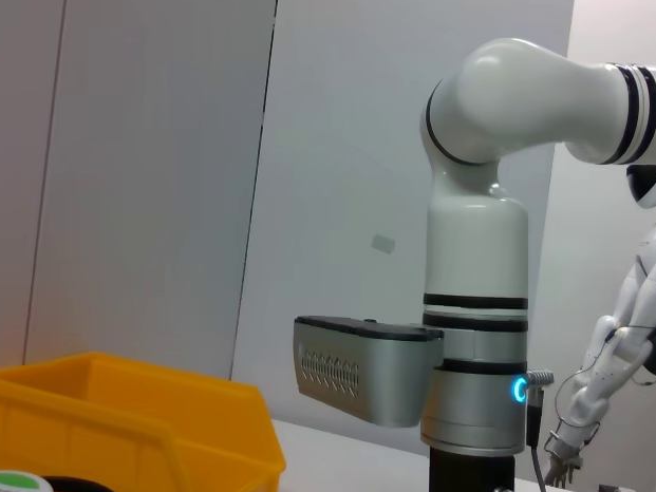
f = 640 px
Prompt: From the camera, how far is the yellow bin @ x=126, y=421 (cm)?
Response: 45.1 cm.

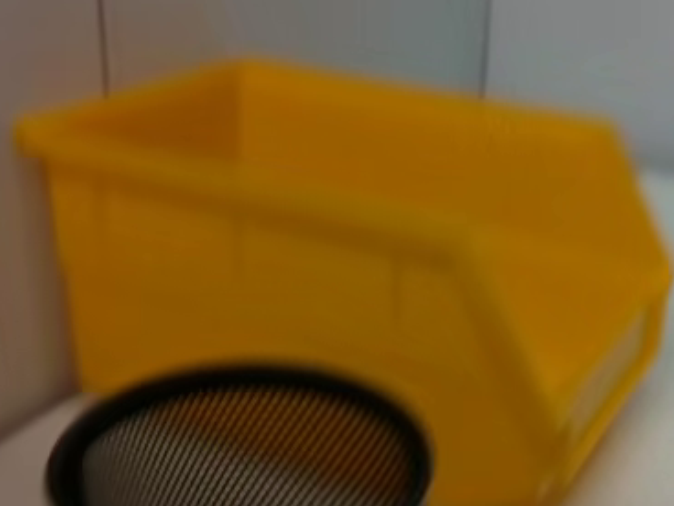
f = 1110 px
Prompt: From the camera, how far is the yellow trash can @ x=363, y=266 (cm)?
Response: 36.0 cm.

